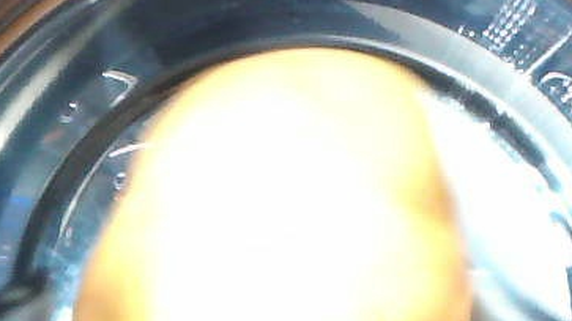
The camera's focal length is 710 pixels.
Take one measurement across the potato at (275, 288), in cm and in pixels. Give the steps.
Physical size ≈ 5.4 cm
Edge pixels: (79, 288), (471, 288)
Size in the image = 471 − 79 = 392 px
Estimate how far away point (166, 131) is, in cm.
10.4
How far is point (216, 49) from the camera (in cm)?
15.8
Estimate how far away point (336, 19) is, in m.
0.152
